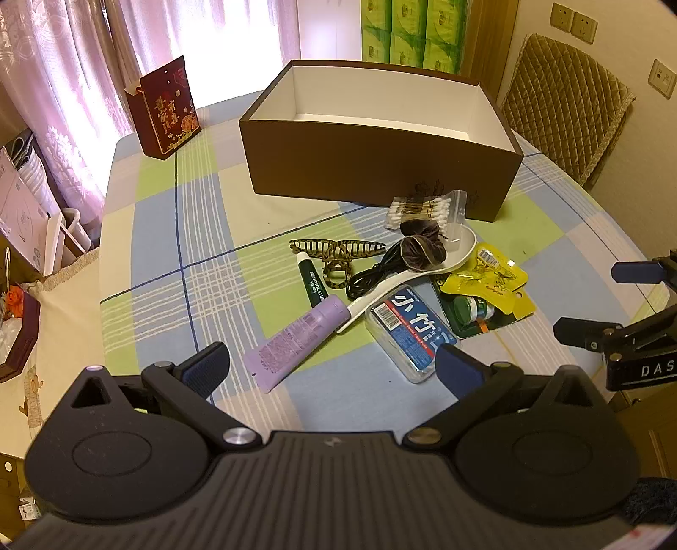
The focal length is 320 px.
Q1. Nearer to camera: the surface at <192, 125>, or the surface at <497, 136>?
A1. The surface at <497, 136>

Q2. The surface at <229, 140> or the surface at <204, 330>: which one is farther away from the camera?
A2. The surface at <229, 140>

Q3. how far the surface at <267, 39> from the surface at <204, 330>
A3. 1.447m

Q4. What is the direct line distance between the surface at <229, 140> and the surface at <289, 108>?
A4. 0.120m

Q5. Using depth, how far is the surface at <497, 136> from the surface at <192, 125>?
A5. 0.521m

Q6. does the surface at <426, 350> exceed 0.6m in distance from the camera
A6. No

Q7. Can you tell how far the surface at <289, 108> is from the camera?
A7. 0.506m

